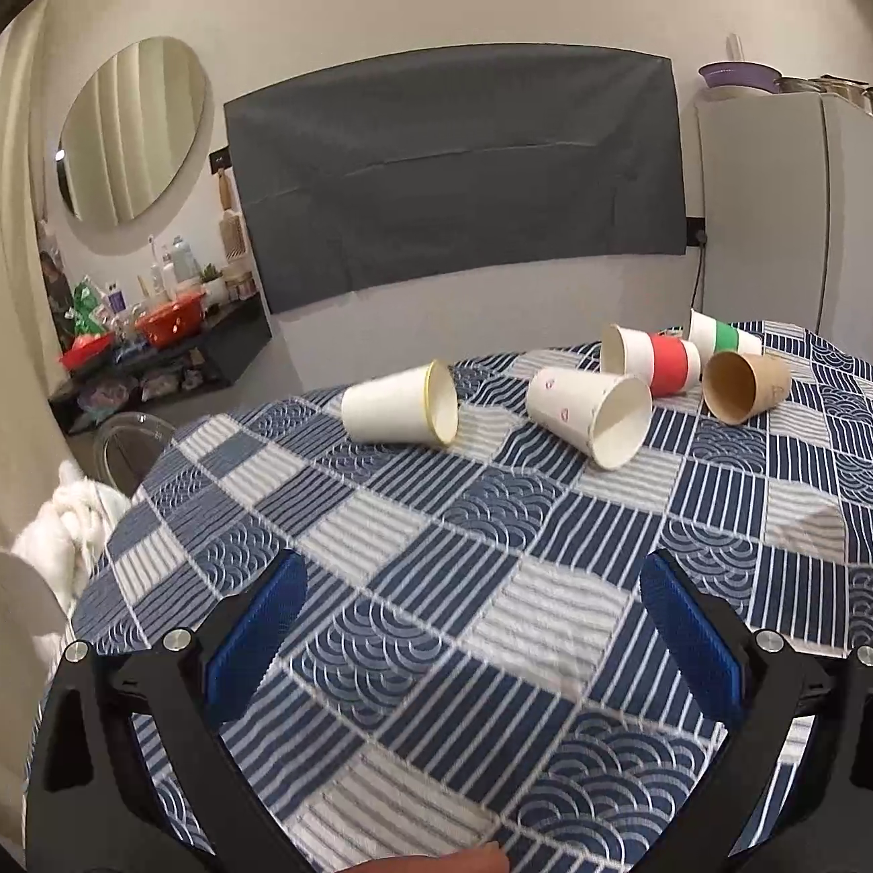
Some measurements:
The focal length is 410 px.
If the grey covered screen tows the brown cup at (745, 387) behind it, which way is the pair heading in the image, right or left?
left
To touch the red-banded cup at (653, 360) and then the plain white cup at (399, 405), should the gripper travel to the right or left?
left
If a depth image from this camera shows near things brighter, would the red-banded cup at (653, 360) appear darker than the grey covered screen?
no
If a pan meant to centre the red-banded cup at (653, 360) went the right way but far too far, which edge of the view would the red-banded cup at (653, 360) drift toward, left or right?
left
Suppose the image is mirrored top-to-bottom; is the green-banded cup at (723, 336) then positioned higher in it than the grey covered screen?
yes
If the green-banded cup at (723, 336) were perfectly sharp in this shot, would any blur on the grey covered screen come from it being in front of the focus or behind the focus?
behind the focus
